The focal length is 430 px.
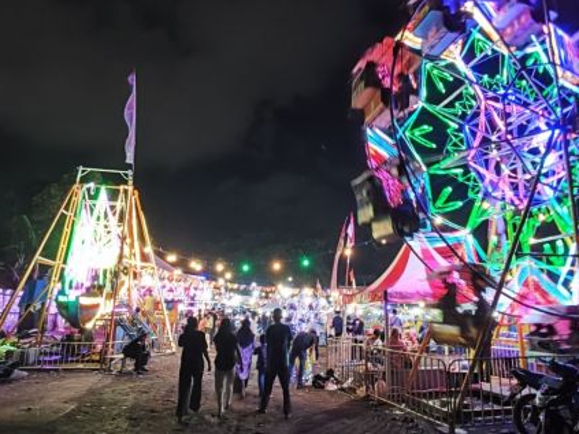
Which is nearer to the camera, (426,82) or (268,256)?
(426,82)

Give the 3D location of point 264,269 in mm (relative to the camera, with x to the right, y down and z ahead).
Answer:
(-3427, 7471, 61826)

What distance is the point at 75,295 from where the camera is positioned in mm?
15235

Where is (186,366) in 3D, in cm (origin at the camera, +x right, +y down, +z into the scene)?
(-192, 281, 818)

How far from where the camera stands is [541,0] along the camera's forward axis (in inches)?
349

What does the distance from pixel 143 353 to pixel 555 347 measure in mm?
11038

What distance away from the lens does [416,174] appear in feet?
36.3

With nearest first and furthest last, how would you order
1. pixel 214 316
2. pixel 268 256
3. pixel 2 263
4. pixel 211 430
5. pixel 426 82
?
pixel 211 430 → pixel 426 82 → pixel 214 316 → pixel 2 263 → pixel 268 256

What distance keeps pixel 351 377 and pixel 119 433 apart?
6471mm

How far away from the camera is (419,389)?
9.46m

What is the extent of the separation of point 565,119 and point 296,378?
9.21 meters

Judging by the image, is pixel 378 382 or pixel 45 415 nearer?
pixel 45 415

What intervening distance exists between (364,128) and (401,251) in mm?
3572

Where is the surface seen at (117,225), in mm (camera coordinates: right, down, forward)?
(-6864, 344, 17626)

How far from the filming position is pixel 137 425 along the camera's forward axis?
297 inches

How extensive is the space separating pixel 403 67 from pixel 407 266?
523 cm

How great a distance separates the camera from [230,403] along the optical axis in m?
9.41

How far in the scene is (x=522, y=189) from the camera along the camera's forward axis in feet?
37.2

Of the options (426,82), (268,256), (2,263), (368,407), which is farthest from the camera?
(268,256)

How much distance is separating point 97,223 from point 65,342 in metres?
5.10

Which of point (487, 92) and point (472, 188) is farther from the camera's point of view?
point (472, 188)

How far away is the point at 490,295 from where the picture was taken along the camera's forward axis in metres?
8.81

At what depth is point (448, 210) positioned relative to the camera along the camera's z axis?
1236 centimetres
